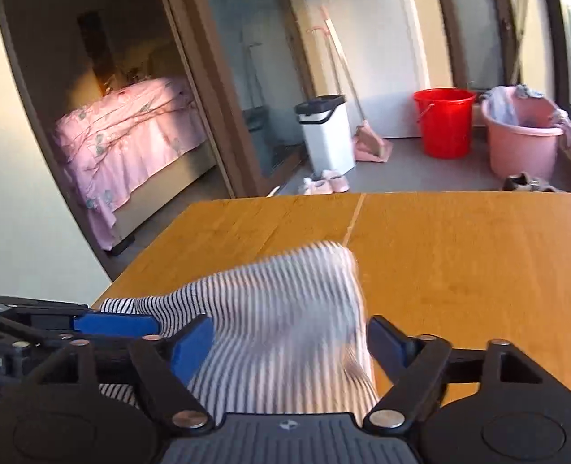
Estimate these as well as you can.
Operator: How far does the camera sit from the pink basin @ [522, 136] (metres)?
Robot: About 1.070 metres
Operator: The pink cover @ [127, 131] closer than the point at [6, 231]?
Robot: No
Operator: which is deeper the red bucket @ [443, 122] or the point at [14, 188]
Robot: The red bucket @ [443, 122]
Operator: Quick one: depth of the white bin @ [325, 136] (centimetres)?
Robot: About 153.6 centimetres
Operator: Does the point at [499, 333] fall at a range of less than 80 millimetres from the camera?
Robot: No
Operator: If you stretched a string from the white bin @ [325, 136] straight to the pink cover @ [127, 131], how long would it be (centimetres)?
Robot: About 97.6 centimetres
